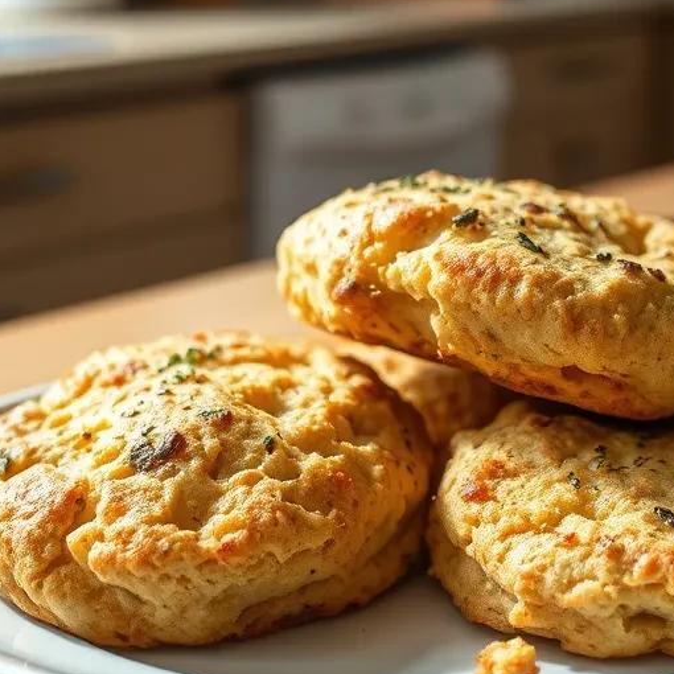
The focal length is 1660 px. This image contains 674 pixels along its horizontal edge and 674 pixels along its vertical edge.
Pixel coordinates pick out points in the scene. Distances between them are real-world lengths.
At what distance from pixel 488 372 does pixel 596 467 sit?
0.15 feet

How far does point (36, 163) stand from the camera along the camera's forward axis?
80.1 inches

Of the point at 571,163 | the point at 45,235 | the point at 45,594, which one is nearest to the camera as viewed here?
the point at 45,594

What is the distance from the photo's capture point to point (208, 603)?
50 centimetres

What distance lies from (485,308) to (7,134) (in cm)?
154

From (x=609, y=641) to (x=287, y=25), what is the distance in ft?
6.71

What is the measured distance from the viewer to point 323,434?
0.55 metres

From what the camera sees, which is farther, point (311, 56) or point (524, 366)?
point (311, 56)

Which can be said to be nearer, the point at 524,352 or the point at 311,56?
the point at 524,352

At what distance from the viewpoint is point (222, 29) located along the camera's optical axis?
2.43 meters

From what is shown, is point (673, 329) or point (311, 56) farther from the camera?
point (311, 56)

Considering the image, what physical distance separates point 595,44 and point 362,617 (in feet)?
8.82

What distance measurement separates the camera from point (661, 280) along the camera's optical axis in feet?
1.83

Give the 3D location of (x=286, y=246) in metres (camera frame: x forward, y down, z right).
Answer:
(0.63, -0.03, -0.02)

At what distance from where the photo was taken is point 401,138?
99.0 inches

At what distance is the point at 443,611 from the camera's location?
0.55 m

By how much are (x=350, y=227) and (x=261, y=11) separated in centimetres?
228

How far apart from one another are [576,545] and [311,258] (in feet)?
0.51

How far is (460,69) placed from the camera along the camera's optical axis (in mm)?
2642

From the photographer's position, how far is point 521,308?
0.54 meters

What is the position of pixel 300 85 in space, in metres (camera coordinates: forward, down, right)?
(2.35, -0.36, -0.05)

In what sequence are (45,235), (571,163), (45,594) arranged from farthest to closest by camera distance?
(571,163), (45,235), (45,594)

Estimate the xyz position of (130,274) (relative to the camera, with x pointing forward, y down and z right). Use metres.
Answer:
(2.19, -0.08, -0.27)
